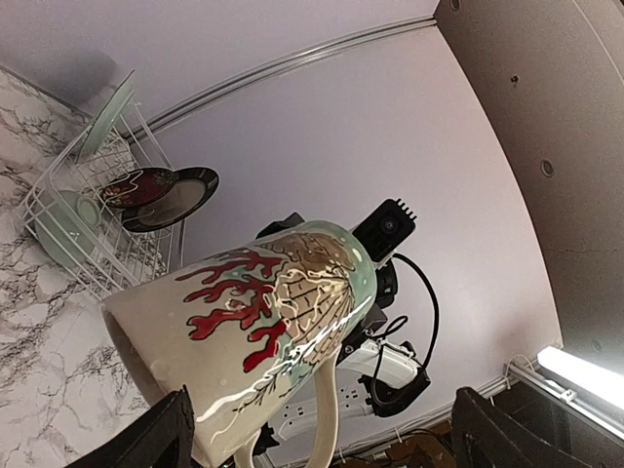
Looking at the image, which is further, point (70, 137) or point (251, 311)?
point (70, 137)

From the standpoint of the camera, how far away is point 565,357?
0.575 metres

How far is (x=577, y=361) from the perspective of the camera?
53.2 cm

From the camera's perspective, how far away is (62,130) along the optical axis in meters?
0.475

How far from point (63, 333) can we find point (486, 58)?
101.24 inches

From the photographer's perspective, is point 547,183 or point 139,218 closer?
point 139,218

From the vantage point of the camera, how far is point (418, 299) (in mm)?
790

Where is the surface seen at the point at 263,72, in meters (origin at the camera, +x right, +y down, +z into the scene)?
(-0.144, -0.442, 0.784)

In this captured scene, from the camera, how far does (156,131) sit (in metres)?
0.796

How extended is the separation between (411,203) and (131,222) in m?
0.642

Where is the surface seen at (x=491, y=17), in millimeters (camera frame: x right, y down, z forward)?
(1115, -1434, 1578)

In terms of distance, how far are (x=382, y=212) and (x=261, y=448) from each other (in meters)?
0.498

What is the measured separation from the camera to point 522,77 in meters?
1.609

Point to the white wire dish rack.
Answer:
(68, 229)

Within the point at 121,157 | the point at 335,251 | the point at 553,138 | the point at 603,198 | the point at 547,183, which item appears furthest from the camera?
the point at 547,183

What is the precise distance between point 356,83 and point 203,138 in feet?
1.416

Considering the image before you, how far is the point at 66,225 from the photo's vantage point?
34.6 centimetres

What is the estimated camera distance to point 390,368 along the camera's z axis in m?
0.470
